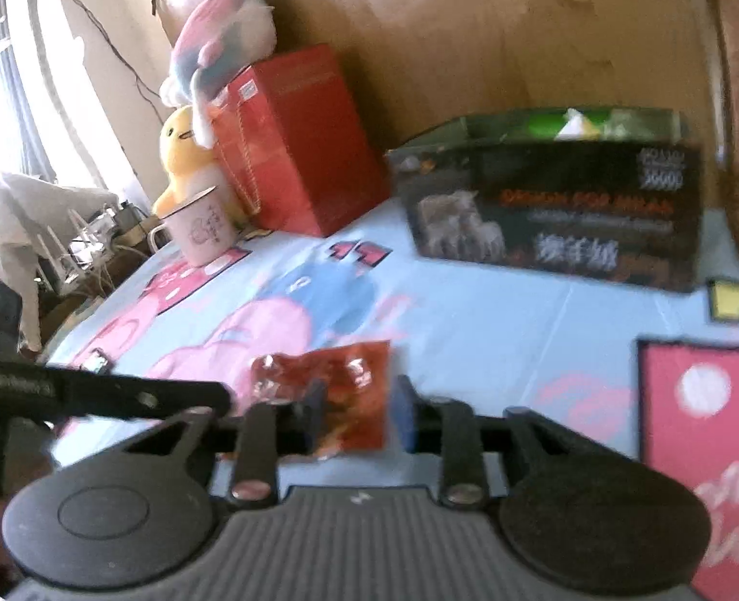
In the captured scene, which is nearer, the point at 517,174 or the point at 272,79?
the point at 517,174

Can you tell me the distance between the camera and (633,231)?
14.8cm

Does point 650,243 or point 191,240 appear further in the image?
point 191,240

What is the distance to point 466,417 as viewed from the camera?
9.0 cm

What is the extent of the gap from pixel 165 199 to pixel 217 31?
0.281 meters

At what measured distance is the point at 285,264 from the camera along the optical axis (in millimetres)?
342

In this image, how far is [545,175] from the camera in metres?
0.168

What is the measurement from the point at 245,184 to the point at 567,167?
1.259 ft

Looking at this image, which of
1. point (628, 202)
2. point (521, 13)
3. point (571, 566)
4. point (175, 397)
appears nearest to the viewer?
point (571, 566)

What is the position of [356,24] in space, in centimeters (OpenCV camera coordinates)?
(-1.1, -29.6, 30.5)

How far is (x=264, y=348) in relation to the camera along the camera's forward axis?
23.8cm

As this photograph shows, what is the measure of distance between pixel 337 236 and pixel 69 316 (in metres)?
0.629

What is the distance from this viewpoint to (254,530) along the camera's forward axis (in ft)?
0.140

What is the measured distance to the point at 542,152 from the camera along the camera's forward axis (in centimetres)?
16.1

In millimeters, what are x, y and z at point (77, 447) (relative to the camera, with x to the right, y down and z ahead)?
(-252, 127, 217)

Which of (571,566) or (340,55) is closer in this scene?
(571,566)

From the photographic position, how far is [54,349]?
0.462 metres

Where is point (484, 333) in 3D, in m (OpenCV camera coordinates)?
(0.059, 0.017, 0.179)

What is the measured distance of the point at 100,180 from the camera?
2.818 ft

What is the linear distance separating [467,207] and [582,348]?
11.1cm

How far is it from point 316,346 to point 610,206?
0.615 feet

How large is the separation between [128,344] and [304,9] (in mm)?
440

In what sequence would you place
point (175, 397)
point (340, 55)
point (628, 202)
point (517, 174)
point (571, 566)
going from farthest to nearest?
point (340, 55)
point (517, 174)
point (628, 202)
point (175, 397)
point (571, 566)
